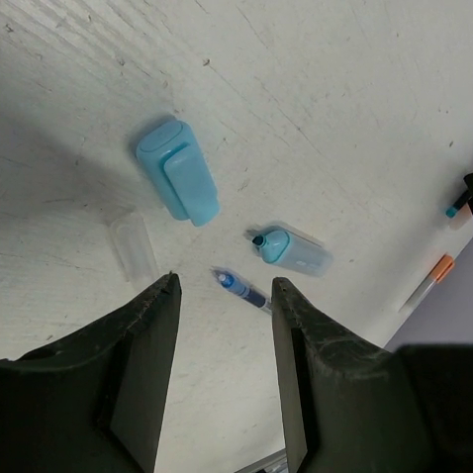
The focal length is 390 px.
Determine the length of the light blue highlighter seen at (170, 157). The estimate for the length of the light blue highlighter seen at (170, 157) is 46 mm.
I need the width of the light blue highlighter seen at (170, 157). The width of the light blue highlighter seen at (170, 157) is 22 mm.
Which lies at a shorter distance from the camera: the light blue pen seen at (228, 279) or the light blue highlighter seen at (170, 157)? Between the light blue pen seen at (228, 279) and the light blue highlighter seen at (170, 157), the one more in the foreground is the light blue highlighter.
